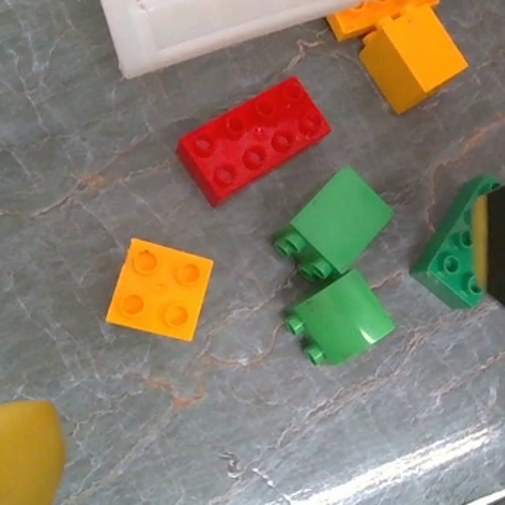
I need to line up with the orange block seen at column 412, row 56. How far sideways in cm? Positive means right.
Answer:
+3.6
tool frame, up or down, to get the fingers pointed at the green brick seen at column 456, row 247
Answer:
down
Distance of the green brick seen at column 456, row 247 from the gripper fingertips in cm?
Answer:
19.6
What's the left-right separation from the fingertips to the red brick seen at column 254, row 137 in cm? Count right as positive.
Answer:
-3.7
